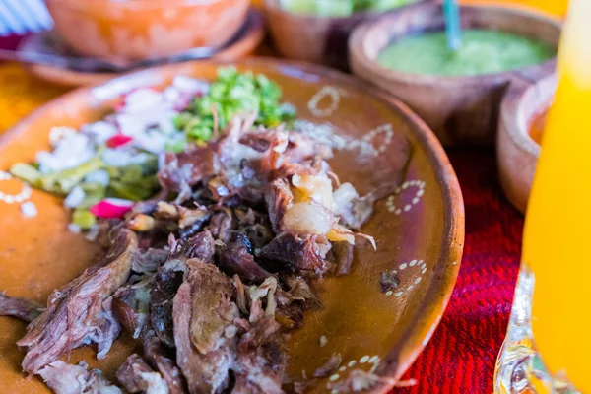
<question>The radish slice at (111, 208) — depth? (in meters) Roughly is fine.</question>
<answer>around 0.39 m</answer>
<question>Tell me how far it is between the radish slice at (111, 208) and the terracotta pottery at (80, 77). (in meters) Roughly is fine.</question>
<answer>around 0.13 m</answer>
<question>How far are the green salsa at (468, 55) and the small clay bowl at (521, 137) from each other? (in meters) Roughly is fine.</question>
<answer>around 0.12 m</answer>
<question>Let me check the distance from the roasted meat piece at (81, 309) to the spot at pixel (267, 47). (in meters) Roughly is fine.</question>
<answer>around 0.29 m</answer>
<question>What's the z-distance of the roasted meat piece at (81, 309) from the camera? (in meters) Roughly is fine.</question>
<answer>around 0.32 m</answer>
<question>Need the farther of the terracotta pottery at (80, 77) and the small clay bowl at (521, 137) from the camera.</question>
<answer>the terracotta pottery</answer>
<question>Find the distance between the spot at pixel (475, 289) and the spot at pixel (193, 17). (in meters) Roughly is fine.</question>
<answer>around 0.25 m</answer>
